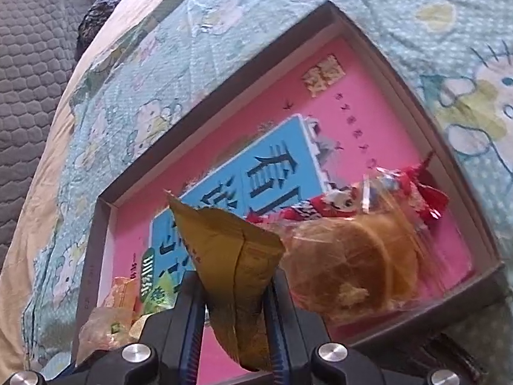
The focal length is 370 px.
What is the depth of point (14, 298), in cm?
51.3
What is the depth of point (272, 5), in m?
0.365
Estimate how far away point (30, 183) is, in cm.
80.0
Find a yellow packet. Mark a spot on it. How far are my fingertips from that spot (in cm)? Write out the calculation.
Where the fingertips would meet: pixel (239, 288), depth: about 12.9 cm
Yellow packet: pixel (235, 265), depth: about 10.6 cm
Forward = object depth - fingertip depth = 10.6 - 12.9 = -2.3 cm
Right of the fingertips: about -0.1 cm
Down from the fingertips: about -1.4 cm
Straight-line distance = sqrt(forward^2 + right^2 + down^2) = sqrt((-2.3)^2 + (-0.1)^2 + (-1.4)^2) = 2.7 cm
